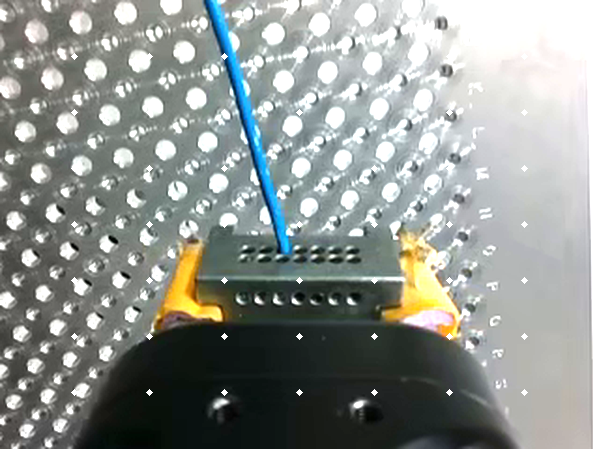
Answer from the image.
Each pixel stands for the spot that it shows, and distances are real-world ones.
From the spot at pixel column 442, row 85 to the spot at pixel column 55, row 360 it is 0.243 m.
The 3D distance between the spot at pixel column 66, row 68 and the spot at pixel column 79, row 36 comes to 0.015 m.
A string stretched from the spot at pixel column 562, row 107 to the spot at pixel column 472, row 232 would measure 0.070 m.
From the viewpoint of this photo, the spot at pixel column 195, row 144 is 0.262 m away.
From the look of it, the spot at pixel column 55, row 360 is 0.301 m from the camera.
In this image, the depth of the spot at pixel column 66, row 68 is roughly 0.250 m.
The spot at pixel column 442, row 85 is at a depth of 0.254 m.
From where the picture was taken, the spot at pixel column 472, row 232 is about 0.278 m away.
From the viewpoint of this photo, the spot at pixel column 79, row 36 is 0.246 m away.
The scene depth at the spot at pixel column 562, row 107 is 0.258 m.
